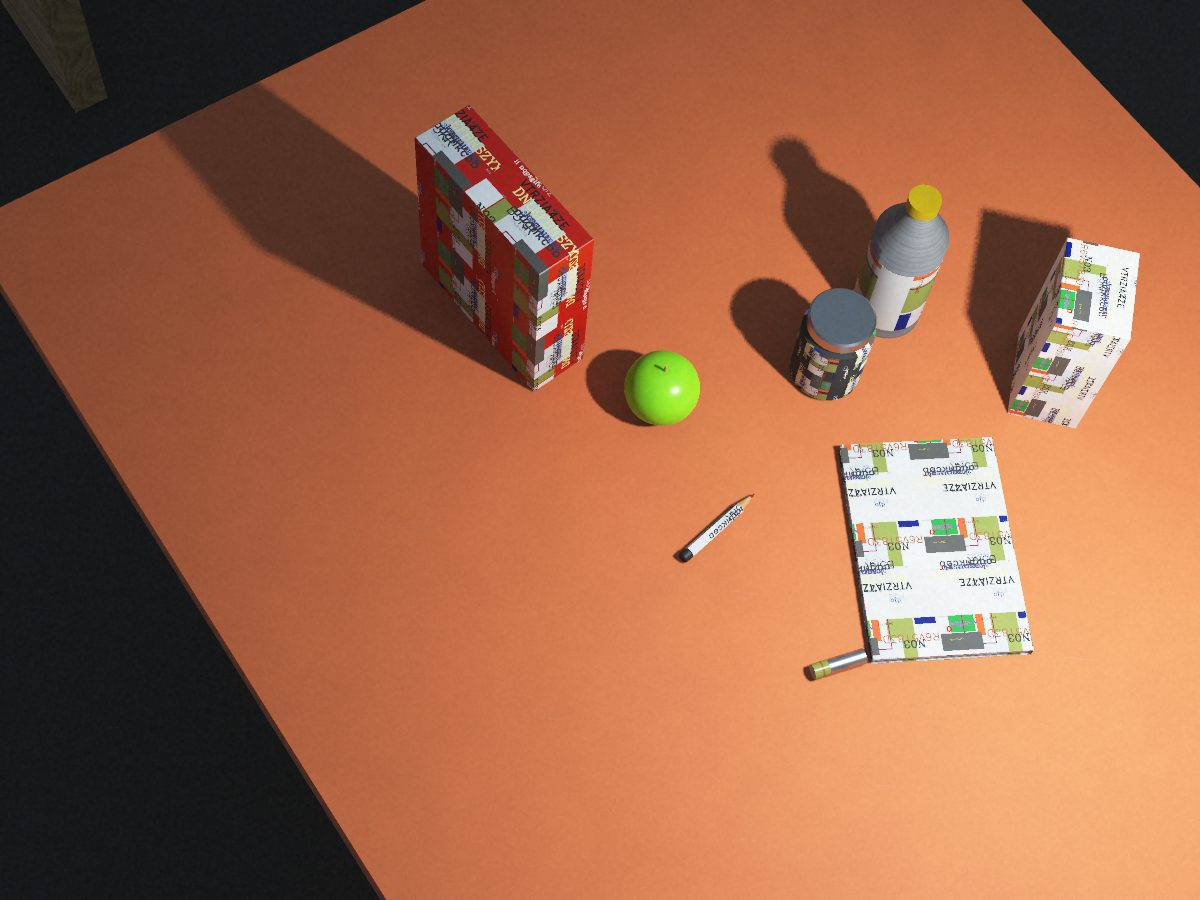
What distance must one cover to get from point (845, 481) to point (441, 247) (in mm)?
434

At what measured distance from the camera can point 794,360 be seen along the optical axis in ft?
5.78

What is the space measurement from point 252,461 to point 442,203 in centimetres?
29.5

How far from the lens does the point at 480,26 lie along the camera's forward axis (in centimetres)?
195.7

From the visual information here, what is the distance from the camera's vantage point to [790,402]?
177.8 cm

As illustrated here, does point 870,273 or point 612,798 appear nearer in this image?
point 612,798

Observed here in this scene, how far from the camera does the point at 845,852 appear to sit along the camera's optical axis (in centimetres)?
158.7

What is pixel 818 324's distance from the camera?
1696mm

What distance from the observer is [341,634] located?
64.94 inches

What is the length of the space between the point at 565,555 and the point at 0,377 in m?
1.17

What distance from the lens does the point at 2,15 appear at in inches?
110.60

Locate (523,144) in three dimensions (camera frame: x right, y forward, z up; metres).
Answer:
(-0.077, 1.893, 0.309)

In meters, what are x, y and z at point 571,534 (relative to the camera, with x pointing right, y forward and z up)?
(-0.026, 1.704, -0.077)

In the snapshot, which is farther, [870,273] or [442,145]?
[870,273]

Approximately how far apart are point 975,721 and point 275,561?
0.64m

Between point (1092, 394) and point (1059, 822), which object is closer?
point (1059, 822)

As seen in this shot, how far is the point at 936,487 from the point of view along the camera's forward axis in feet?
5.69
